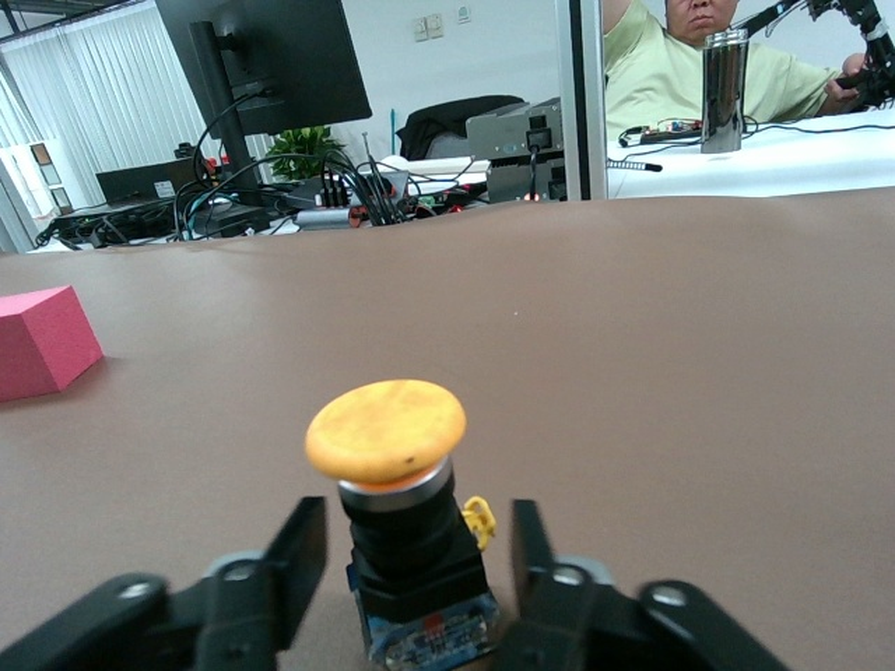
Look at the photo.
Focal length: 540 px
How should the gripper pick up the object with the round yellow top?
Close the jaws gently around the black body below the yellow top, taking care not to press the top or strain the exposed circuit board.
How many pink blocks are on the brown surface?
Just one.
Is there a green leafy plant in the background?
Yes, there is a green leafy plant behind the cables.
How far from the camera would you say the button located at x=392, y=462 is?
Estimated at 0.116 m.
gripper aperture needed for the button located at x=392, y=462?
Just about 0.037 m.
